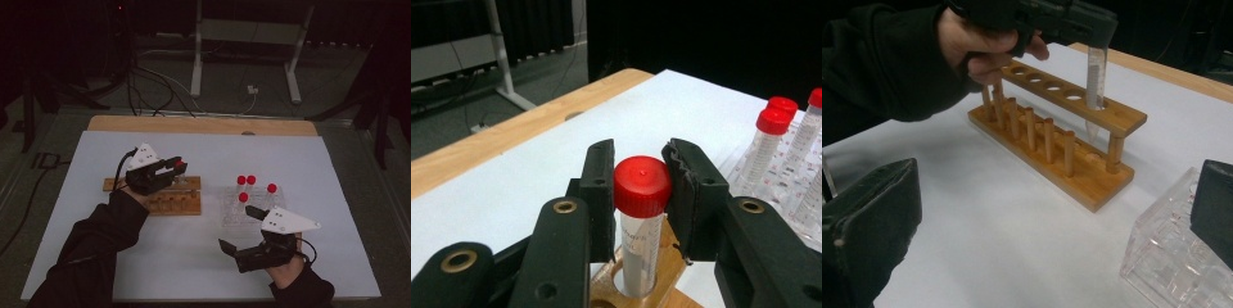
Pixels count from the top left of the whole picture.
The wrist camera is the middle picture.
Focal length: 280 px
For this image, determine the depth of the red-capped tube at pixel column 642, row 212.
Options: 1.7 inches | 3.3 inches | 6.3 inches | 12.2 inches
3.3 inches
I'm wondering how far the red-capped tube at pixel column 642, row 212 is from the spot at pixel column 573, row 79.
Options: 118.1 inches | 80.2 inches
80.2 inches
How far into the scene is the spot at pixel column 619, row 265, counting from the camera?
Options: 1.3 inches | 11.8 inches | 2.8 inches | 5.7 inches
5.7 inches
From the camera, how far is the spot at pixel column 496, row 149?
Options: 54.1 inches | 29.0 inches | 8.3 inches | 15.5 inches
15.5 inches
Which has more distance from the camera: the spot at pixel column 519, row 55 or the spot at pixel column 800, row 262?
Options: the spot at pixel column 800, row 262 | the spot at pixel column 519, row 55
the spot at pixel column 519, row 55
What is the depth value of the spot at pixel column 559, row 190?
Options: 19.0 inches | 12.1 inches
12.1 inches
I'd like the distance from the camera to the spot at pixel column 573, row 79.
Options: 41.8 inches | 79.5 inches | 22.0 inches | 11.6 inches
79.5 inches
